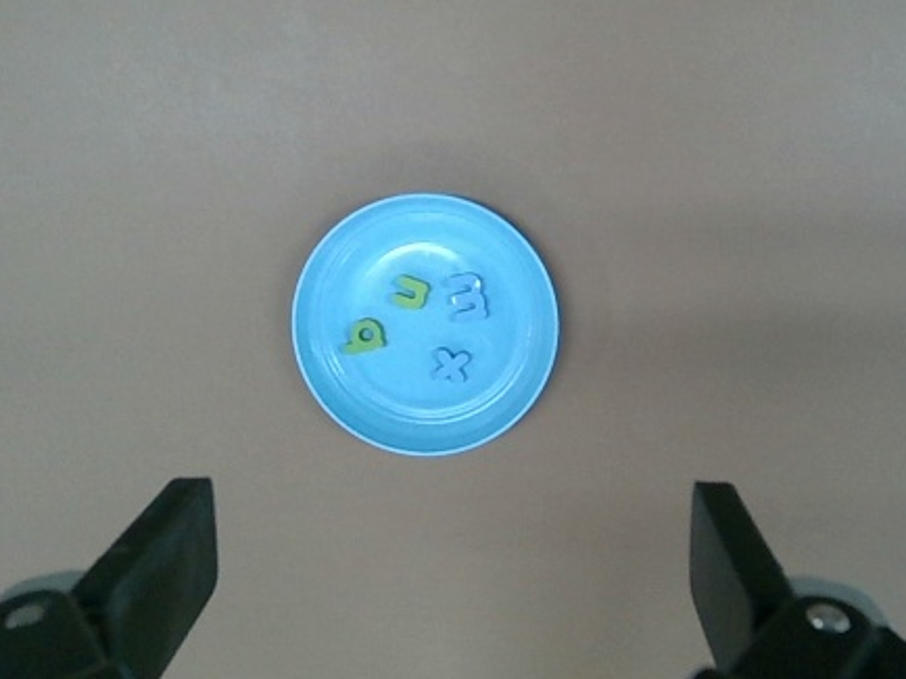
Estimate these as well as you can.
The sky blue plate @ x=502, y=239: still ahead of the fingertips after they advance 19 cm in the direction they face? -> yes
